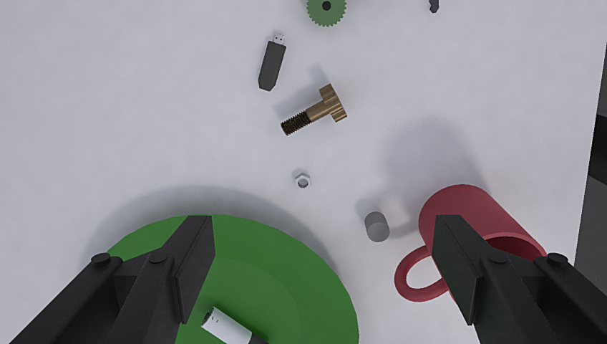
What's the depth to the bolt seen at (317, 111) in inches?
The camera is 12.1 in from the bolt seen at (317, 111).
What's the depth to the cap seen at (376, 226) in inches?
The camera is 13.3 in from the cap seen at (376, 226).
What's the depth to the nut seen at (303, 186) in inches?
The camera is 13.6 in from the nut seen at (303, 186).
What's the depth to the battery seen at (228, 329) in inches?
The camera is 14.9 in from the battery seen at (228, 329).
What's the depth to the gear seen at (326, 15) in inches?
The camera is 11.2 in from the gear seen at (326, 15).
What's the depth to the plug seen at (272, 62) in inches?
The camera is 12.2 in from the plug seen at (272, 62).
Tell me the distance from the viewpoint to the spot at (369, 160). Give it in inches.
Depth: 13.4 in.
